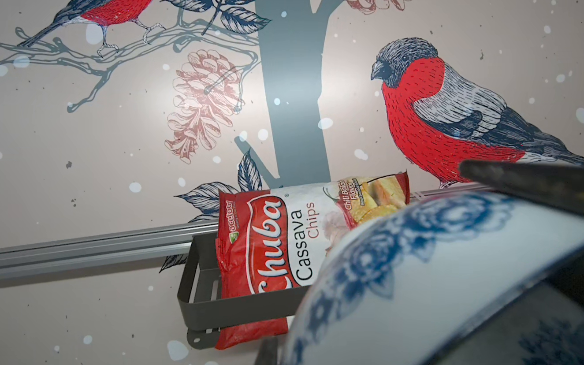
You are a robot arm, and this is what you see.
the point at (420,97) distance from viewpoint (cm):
50.4
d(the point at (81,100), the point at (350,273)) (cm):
52.1
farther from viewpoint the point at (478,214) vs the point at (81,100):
point at (81,100)
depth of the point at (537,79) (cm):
51.4
